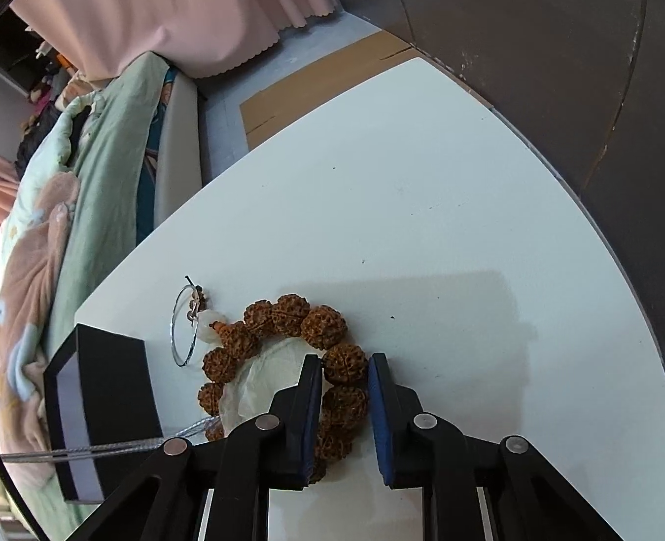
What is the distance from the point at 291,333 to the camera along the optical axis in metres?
0.13

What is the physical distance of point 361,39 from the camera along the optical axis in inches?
36.95

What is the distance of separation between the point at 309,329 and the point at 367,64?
103.7cm

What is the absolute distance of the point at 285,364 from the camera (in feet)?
0.43

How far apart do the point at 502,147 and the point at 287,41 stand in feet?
4.95

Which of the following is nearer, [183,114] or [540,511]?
[540,511]

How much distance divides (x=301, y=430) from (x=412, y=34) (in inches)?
42.99

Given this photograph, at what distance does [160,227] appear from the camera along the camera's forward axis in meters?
0.22

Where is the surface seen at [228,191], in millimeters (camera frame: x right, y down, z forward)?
(-72, -55, 198)

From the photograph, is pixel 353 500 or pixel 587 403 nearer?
pixel 587 403

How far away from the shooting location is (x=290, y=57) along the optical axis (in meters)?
1.07

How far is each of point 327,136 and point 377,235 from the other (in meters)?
0.08

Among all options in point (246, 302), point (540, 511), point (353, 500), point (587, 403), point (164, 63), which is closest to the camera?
point (540, 511)

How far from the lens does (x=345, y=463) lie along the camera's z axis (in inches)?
4.41

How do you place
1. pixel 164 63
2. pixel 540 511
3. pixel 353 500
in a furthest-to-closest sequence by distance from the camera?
pixel 164 63, pixel 353 500, pixel 540 511

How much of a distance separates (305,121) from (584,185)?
57.4cm

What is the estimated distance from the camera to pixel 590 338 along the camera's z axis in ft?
0.28

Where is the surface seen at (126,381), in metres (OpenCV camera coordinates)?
(-0.133, 0.069, 0.153)

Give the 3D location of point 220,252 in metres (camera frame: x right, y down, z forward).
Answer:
(-0.070, -0.012, 0.181)

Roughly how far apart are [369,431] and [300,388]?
0.139ft

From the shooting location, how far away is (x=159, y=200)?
0.57 metres

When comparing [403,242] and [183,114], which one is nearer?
[403,242]

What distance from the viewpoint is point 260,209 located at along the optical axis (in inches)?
7.05
